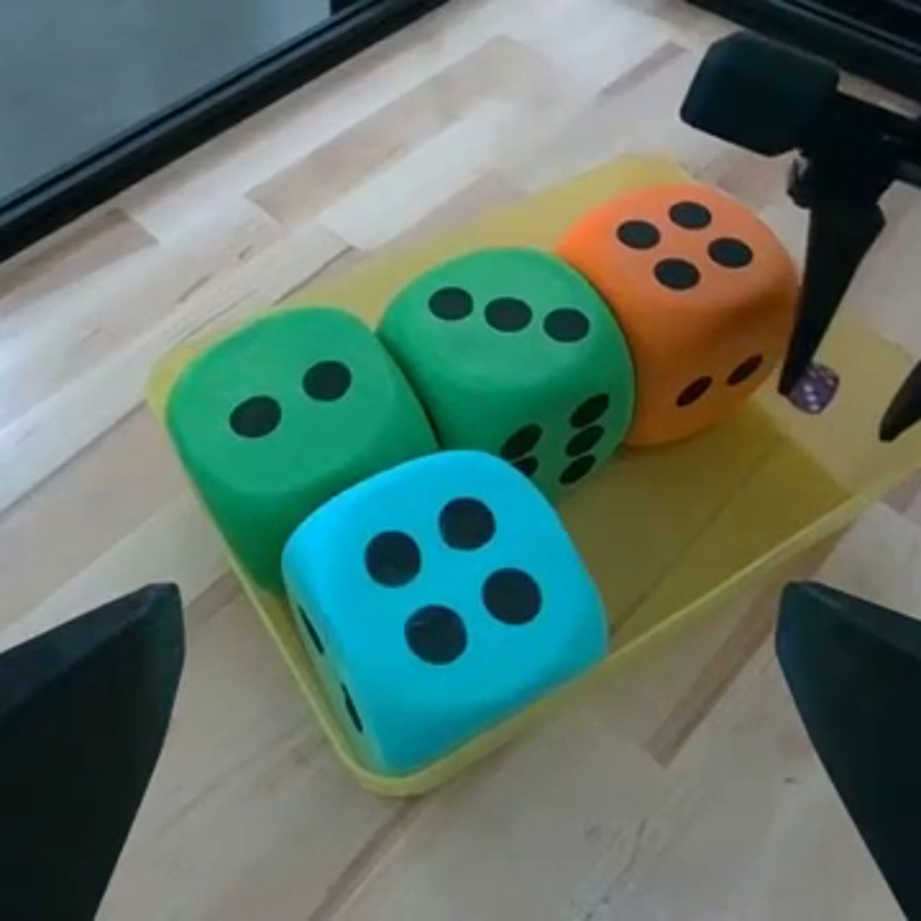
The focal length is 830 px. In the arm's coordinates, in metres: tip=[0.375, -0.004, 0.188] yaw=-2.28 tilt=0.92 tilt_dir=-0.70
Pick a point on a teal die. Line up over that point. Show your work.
Teal die: at (446, 605)
Where the gripper would land: (447, 846)
Offset right in the image ≈ -0.001 m
Offset up in the image ≈ 0.050 m
Image right, in the arm's axes = (cos(yaw), sin(yaw)) = (cos(-2.28), sin(-2.28)) = (-0.651, -0.759)
Image up, in the arm's axes = (-sin(yaw), cos(yaw)) = (0.759, -0.651)
Move = offset right * image right + offset up * image up = -0.001 * (-0.651, -0.759) + 0.050 * (0.759, -0.651) = (0.039, -0.032) m
New position = tip + move = (0.375, -0.004) + (0.039, -0.032) = (0.414, -0.036) m
Length of the move = sqrt(0.039^2 + (-0.032)^2) = 0.050 m
Already lined up (within 0.02 m)? 0.050 >= 0.02, so no
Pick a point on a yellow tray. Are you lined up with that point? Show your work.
Yellow tray: at (702, 510)
Where the gripper would land: (447, 846)
Offset right in the image ≈ 0.110 m
Offset up in the image ≈ 0.130 m
Image right, in the arm's axes = (cos(yaw), sin(yaw)) = (cos(-2.28), sin(-2.28)) = (-0.651, -0.759)
Image up, in the arm's axes = (-sin(yaw), cos(yaw)) = (0.759, -0.651)
Move = offset right * image right + offset up * image up = 0.110 * (-0.651, -0.759) + 0.130 * (0.759, -0.651) = (0.027, -0.168) m
New position = tip + move = (0.375, -0.004) + (0.027, -0.168) = (0.402, -0.172) m
Length of the move = sqrt(0.027^2 + (-0.168)^2) = 0.170 m
Lined up (within 0.02 m)? 0.170 >= 0.02, so no
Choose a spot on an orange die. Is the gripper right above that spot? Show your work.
Orange die: at (674, 251)
Where the gripper would land: (447, 846)
Offset right in the image ≈ 0.090 m
Offset up in the image ≈ 0.198 m
Image right, in the arm's axes = (cos(yaw), sin(yaw)) = (cos(-2.28), sin(-2.28)) = (-0.651, -0.759)
Image up, in the arm's axes = (-sin(yaw), cos(yaw)) = (0.759, -0.651)
Move = offset right * image right + offset up * image up = 0.090 * (-0.651, -0.759) + 0.198 * (0.759, -0.651) = (0.092, -0.197) m
New position = tip + move = (0.375, -0.004) + (0.092, -0.197) = (0.467, -0.201) m
Length of the move = sqrt(0.092^2 + (-0.197)^2) = 0.217 m
Lined up (within 0.02 m)? 0.217 >= 0.02, so no
